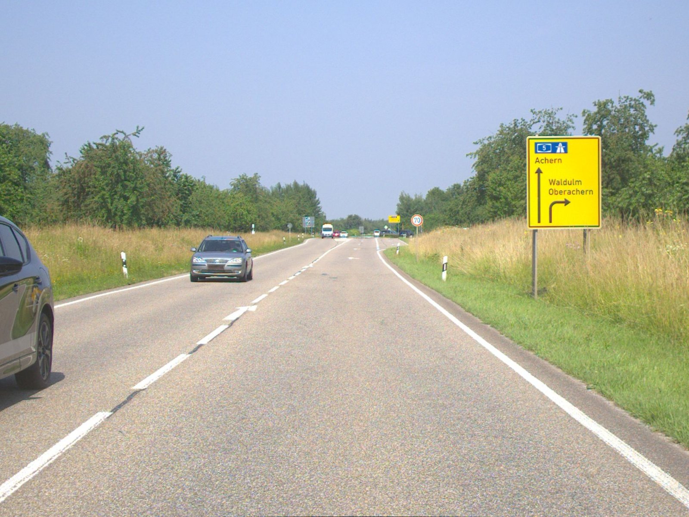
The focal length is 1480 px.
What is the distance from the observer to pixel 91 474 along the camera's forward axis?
9.37 m

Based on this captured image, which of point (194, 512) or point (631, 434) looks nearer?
point (194, 512)

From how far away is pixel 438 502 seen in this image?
8.55 m

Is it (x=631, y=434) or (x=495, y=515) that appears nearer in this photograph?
(x=495, y=515)

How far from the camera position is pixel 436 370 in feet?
54.7

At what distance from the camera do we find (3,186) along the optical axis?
7711cm

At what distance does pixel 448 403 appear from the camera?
43.9 feet

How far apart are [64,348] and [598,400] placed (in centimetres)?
513

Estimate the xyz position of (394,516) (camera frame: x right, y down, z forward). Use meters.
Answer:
(0.27, 1.40, 8.07)

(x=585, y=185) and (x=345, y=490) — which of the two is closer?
(x=345, y=490)

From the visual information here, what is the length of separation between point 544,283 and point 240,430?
26.0 metres

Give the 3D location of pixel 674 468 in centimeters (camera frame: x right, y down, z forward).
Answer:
(220, 139, 984)

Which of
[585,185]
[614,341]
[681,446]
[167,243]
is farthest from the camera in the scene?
[167,243]

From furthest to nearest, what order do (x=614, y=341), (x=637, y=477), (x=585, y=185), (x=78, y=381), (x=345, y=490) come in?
(x=585, y=185)
(x=614, y=341)
(x=78, y=381)
(x=637, y=477)
(x=345, y=490)

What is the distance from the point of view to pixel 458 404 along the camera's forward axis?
44.0 ft

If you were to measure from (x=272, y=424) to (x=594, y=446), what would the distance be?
263 cm

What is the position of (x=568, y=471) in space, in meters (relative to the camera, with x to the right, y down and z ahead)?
(1.47, 1.38, 9.68)

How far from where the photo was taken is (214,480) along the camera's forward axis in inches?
358

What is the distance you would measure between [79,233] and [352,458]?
47220 mm

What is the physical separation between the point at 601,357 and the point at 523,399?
3.44 meters

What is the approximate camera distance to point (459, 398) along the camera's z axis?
1390cm

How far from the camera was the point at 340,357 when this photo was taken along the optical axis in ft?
59.8

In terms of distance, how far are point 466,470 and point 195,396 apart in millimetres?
4627
